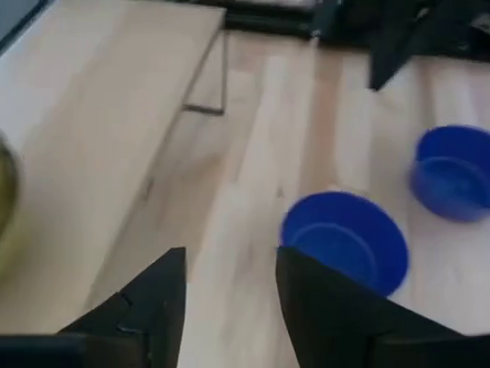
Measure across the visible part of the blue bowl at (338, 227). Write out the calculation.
True size ≈ 11.7 cm
Edges: (294, 206), (407, 263)
Size in the image = √((407 - 294)² + (263 - 206)²) = 127 px
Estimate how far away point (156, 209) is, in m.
0.42
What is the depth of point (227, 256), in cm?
38.7
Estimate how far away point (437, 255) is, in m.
0.38
